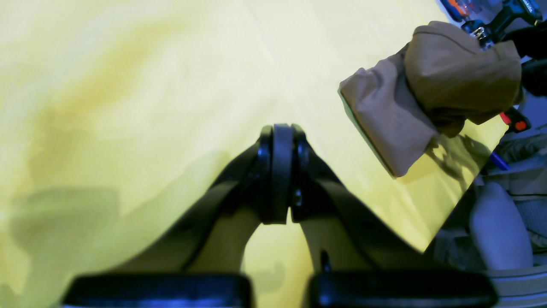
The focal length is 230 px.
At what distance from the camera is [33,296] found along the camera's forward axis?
0.109 meters

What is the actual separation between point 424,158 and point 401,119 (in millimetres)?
76

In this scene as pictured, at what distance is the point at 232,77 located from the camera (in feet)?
0.664

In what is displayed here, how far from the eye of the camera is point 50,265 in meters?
0.115

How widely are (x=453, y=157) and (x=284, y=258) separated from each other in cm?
32.1

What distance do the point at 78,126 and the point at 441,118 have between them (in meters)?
0.372

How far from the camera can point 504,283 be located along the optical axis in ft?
0.802

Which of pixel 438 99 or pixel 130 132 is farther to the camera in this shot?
pixel 438 99

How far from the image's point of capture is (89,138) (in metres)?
0.141

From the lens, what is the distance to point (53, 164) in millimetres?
129

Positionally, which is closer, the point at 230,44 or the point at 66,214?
the point at 66,214

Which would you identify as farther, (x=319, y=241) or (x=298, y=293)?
(x=298, y=293)

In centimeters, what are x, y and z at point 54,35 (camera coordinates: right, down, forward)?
(-14.8, -8.0, 15.0)

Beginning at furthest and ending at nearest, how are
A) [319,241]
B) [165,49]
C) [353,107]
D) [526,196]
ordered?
[526,196]
[353,107]
[165,49]
[319,241]

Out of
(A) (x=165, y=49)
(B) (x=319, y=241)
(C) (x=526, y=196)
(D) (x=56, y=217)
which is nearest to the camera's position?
(B) (x=319, y=241)

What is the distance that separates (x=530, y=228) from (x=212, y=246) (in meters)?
1.444

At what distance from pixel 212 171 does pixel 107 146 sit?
0.215 ft

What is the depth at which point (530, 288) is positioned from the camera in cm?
23.5

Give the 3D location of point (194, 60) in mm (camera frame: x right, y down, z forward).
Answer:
(-69, -79, 190)

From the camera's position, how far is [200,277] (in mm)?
39

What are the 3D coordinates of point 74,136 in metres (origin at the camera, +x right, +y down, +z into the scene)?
(-0.122, -0.012, 0.138)

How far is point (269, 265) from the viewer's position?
0.541 feet

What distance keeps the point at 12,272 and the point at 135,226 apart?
0.178 feet
